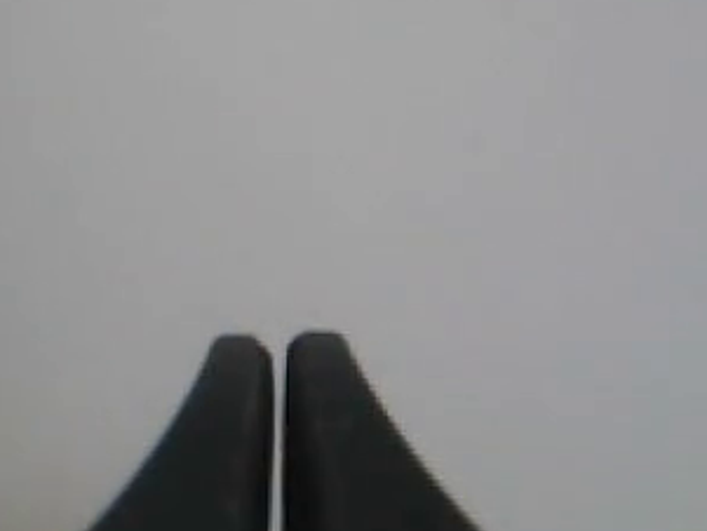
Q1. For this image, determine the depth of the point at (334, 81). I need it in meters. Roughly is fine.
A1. It's 0.56 m away.

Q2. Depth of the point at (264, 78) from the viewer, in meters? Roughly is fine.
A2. The point at (264, 78) sits about 0.55 m away.

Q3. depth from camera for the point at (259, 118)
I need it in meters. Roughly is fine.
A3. 0.56 m, roughly.

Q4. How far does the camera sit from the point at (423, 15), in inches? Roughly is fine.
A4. The depth is 22 in.

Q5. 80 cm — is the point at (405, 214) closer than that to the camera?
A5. Yes.

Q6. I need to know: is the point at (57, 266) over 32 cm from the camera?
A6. Yes.

